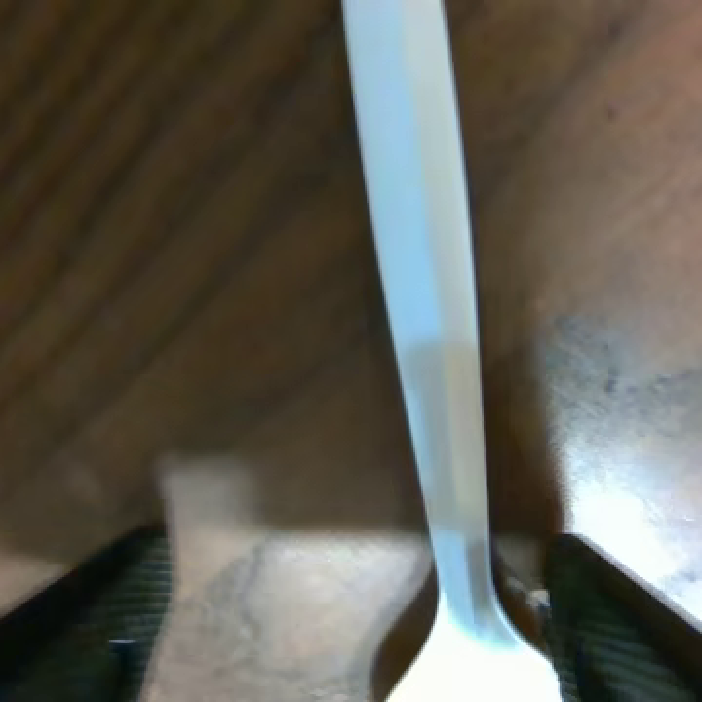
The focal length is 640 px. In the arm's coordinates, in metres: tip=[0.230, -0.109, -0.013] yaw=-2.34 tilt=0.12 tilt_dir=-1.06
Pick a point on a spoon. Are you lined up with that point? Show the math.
Spoon: pixel (478, 663)
Spot straight below the gripper: (351, 569)
Gap right in the picture ≈ 0.019 m
Gap up in the picture ≈ -0.015 m
Picture right, in the arm's axes = (cos(yaw), sin(yaw)) = (cos(-2.34), sin(-2.34)) = (-0.696, -0.718)
Picture up, in the arm's axes = (-sin(yaw), cos(yaw)) = (0.718, -0.696)
Move = gap right · picture right + gap up · picture up = 0.019 · (-0.696, -0.718) + (-0.015) · (0.718, -0.696) = (-0.024, -0.003) m
Target = tip + move = (0.230, -0.109) + (-0.024, -0.003) = (0.206, -0.112) m
Distance to move = √((-0.024)² + (-0.003)²) = 0.024 m
Lined up (within 0.02 m)? 0.024 ≥ 0.02, so no
